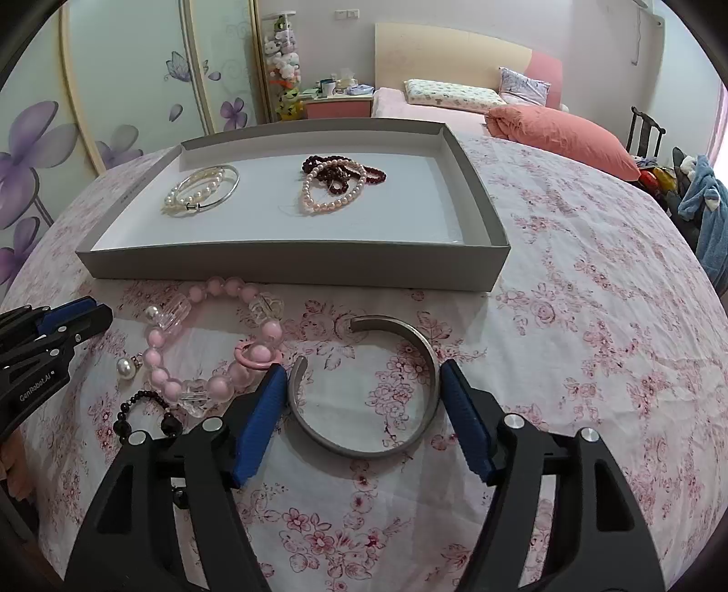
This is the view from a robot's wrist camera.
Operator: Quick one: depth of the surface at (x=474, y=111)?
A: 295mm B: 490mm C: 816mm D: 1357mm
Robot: D
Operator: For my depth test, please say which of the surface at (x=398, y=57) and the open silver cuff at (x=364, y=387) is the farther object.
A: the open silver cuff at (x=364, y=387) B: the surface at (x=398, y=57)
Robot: B
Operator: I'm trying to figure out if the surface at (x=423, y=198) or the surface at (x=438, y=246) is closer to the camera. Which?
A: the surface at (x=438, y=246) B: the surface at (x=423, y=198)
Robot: A
